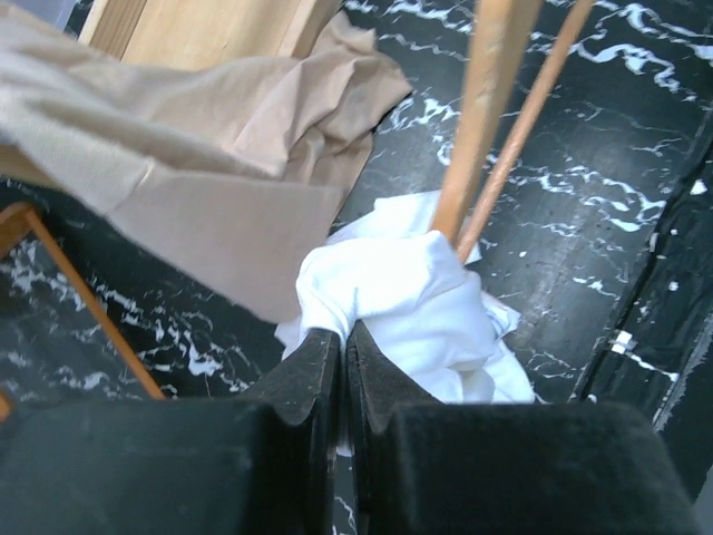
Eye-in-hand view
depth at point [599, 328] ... 0.413 m.
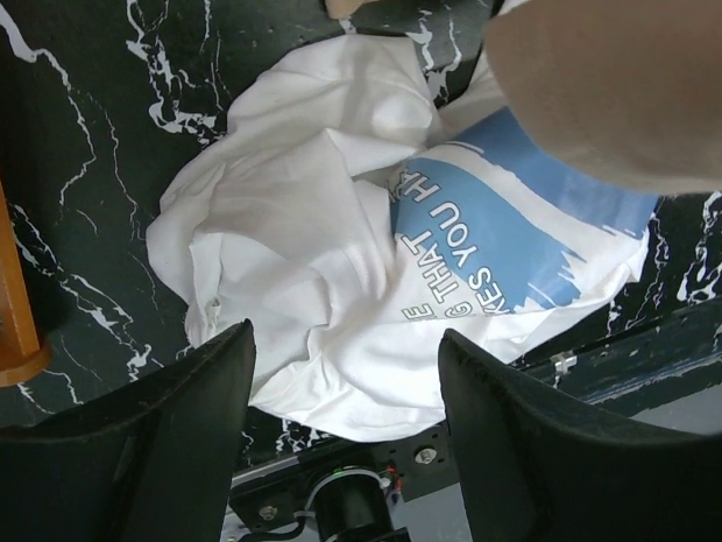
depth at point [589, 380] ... 0.426 m.
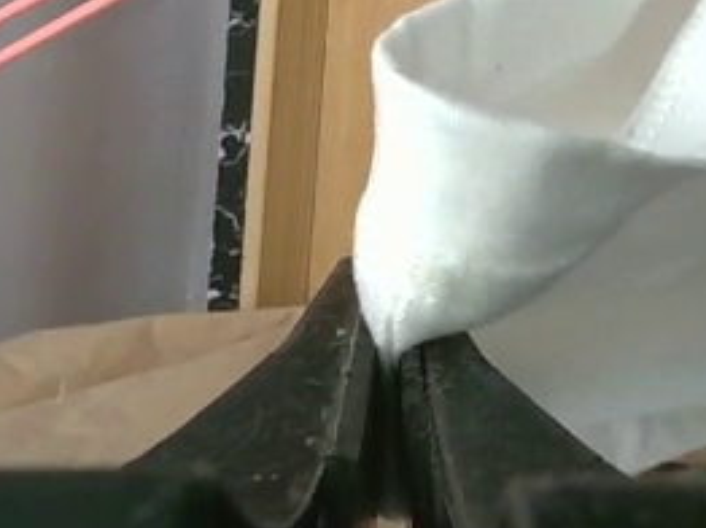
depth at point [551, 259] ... 0.118 m.
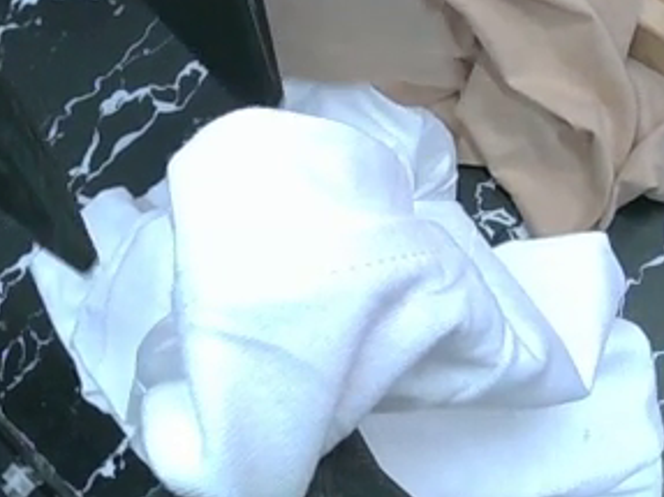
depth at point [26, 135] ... 0.231 m.
